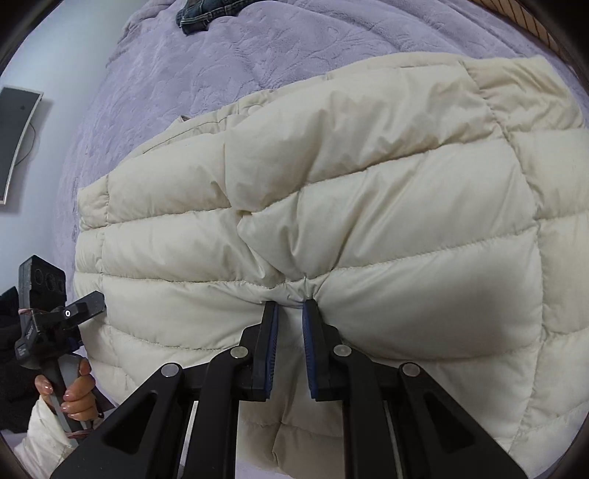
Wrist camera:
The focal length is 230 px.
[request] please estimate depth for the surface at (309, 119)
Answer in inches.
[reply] 3.5
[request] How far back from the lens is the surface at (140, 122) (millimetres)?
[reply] 230
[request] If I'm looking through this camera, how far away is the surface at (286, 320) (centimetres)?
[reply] 11.0
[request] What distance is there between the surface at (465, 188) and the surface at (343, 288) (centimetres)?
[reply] 6.8
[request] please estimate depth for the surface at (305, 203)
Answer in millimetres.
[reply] 95
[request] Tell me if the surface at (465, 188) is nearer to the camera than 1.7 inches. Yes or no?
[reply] no
